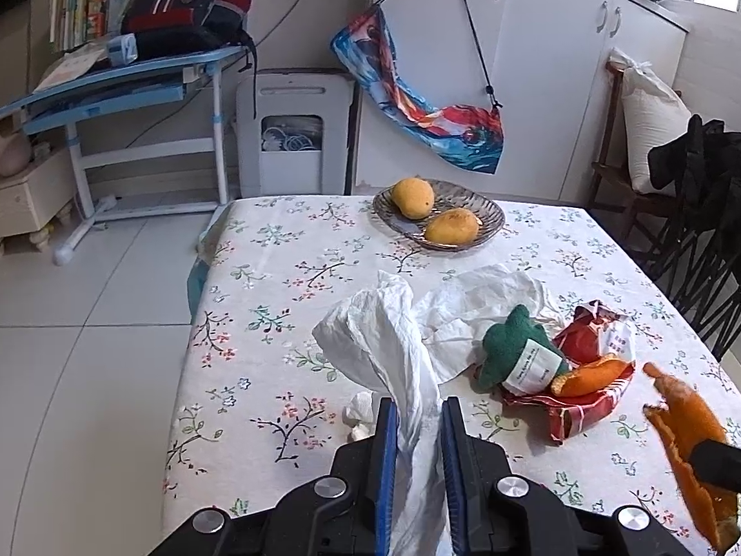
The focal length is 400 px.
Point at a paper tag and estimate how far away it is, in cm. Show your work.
Pixel: (536, 367)
Edge pixels: (519, 394), (547, 348)
Size in the image = √((547 - 519)² + (394 - 348)²) = 54 px
Actual size ≈ 3.8 cm
Distance from the camera = focal length · actual size / size in the image = 400 · 3.8 / 54 = 28.1 cm
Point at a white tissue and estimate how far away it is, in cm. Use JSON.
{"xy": [400, 349], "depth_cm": 12.8}
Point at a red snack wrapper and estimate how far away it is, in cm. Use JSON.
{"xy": [596, 331], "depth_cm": 29.0}
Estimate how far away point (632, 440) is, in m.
0.26
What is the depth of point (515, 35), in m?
1.01
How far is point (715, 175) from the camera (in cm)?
86.4
